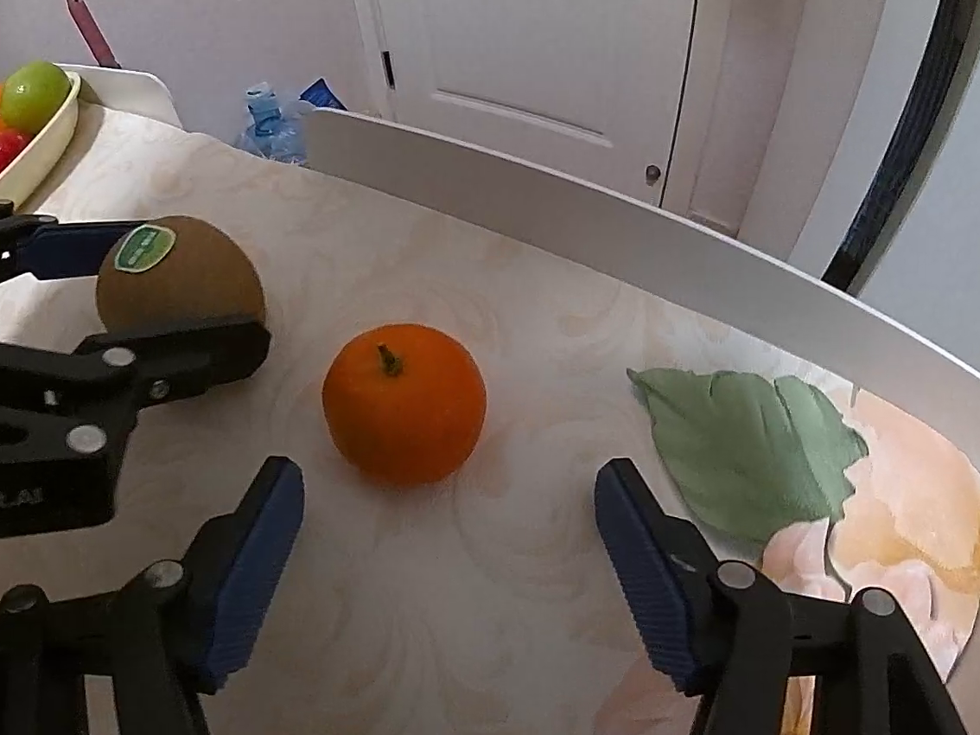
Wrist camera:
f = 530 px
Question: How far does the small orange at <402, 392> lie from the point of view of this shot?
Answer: Estimated at 0.111 meters.

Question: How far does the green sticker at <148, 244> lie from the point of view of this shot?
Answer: Estimated at 0.137 meters.

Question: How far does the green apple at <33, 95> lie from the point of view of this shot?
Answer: Estimated at 0.230 meters.

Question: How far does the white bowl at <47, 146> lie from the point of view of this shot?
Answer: Estimated at 0.230 meters.

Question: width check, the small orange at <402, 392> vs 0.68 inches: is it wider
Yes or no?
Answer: yes

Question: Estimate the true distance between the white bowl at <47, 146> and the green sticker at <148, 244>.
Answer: Close to 0.190 meters.

